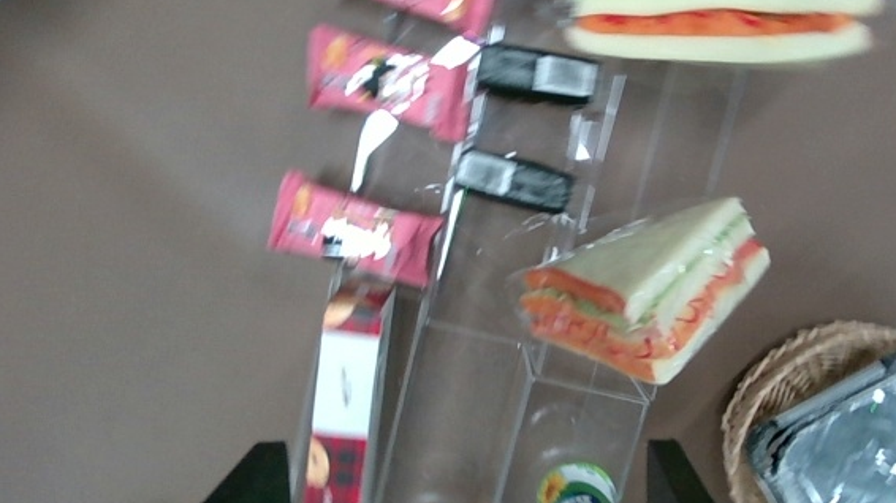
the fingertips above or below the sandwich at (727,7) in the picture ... Below.
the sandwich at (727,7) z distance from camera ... 29.4 cm.
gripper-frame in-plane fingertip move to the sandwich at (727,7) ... Right by 11.3 cm; up by 14.5 cm.
